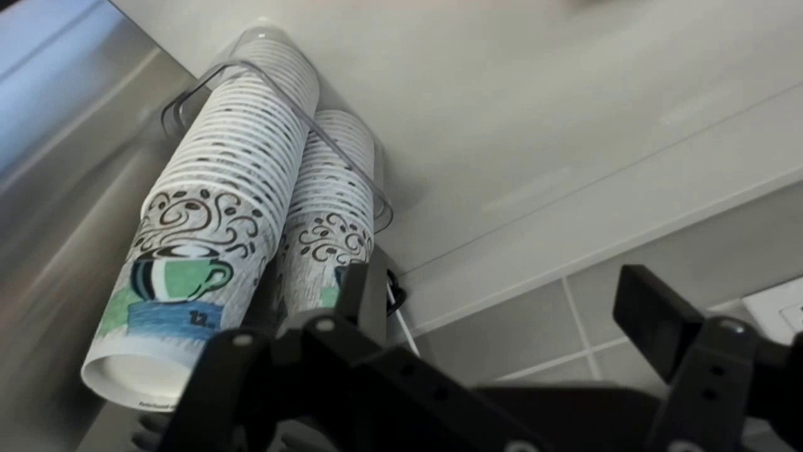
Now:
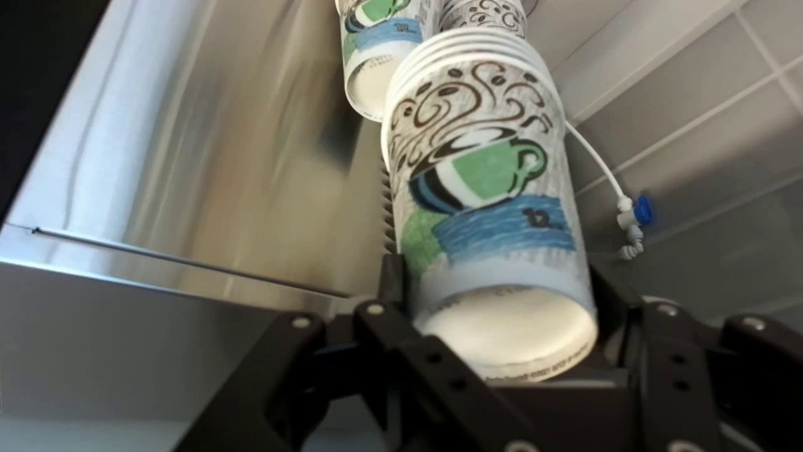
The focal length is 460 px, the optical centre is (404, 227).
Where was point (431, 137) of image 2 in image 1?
moved
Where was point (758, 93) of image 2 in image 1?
[571, 366]
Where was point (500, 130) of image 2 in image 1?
moved
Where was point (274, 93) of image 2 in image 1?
[51, 251]
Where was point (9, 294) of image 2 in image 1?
out of view
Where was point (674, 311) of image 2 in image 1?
on the gripper
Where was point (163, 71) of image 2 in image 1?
out of view
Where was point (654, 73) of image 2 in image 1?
[492, 311]
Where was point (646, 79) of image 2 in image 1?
[484, 314]
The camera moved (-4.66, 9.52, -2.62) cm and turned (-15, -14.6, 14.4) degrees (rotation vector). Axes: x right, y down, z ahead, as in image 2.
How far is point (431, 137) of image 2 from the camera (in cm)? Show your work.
Match in image 1: it moved, so can't triangulate
Depth ≈ 17.1 cm
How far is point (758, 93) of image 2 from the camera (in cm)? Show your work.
Match in image 1: (571, 366)
Lens distortion: small
With the camera's turn undone = (571, 366) rotated by (15, 14.6, -14.4) degrees = (730, 187)
Shift in y = 187 - 93 = 94 px
Pixels from centre = 187 - 227 = -40 px
Depth = (focal length × move down - pixels from centre × move ahead) / shift = (460 × 9.52 - (-40) × (-2.62)) / 94 = (4379.2 - 104.8) / 94 = 4274.4 / 94 = 45.5 cm
